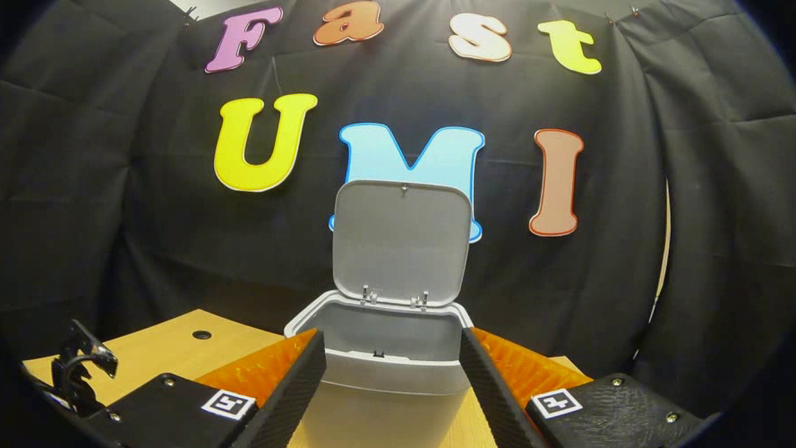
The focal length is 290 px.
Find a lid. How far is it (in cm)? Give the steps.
Position in the image: (400, 249)
Edges: (333, 238), (467, 248)
Apparent size = √((467 − 333)² + (248 − 238)²) = 134 px
Actual size ≈ 19.4 cm
Distance from the camera = focal length × actual size ÷ apparent size = 290 × 19.4 ÷ 134 = 42.0 cm
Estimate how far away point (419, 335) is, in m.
0.41
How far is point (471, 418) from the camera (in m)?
0.37
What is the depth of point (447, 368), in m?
0.23
